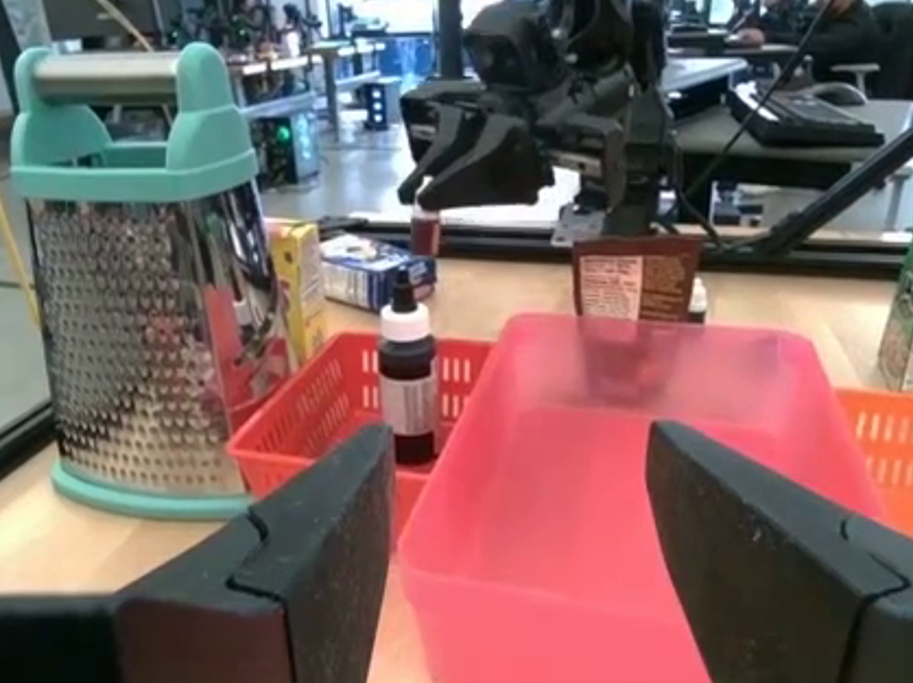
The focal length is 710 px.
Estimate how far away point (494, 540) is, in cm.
37.3
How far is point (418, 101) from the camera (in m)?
0.501
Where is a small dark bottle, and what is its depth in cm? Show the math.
Location: (409, 393)
Endpoints: (378, 368), (435, 365)
Span in the image = sqrt((435 - 378)^2 + (368 - 365)^2) = 57 px
Actual span ≈ 3.3 cm
Distance = focal length * actual span / span in the image = 710 * 3.3 / 57 = 41.1 cm
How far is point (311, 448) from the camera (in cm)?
43.0
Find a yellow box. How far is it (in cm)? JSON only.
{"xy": [293, 236], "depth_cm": 47.3}
